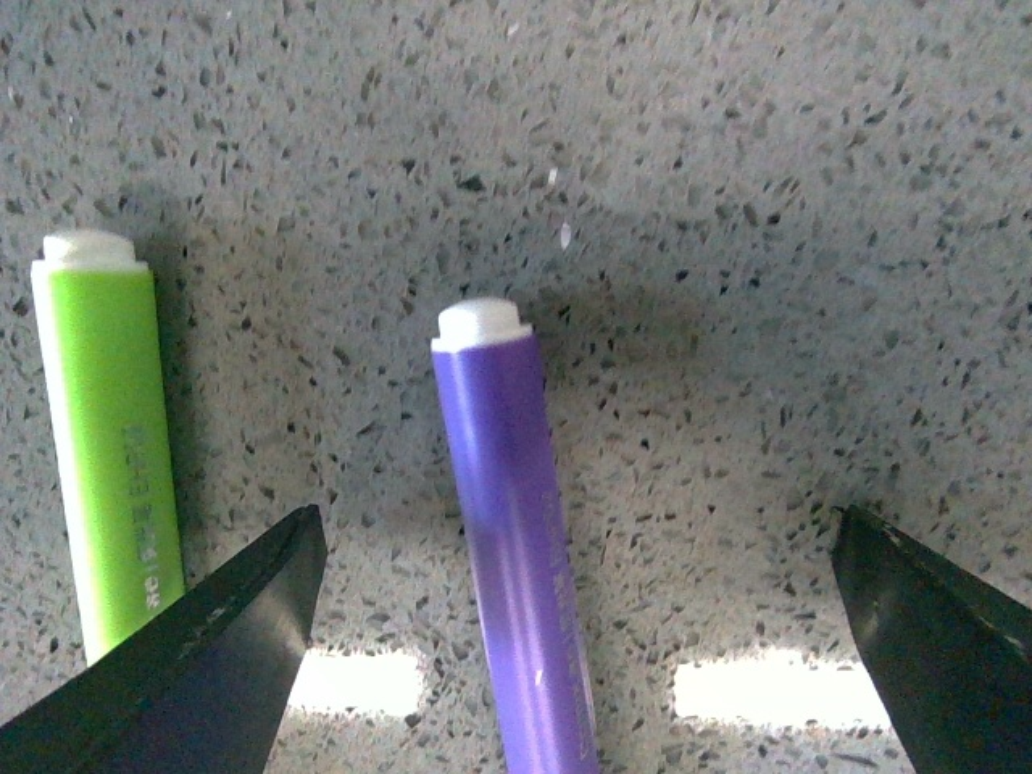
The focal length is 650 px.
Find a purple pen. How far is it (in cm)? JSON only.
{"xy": [489, 371], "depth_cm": 9.2}
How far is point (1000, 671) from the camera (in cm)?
7.1
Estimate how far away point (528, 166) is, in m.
0.099
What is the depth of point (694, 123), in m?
0.096
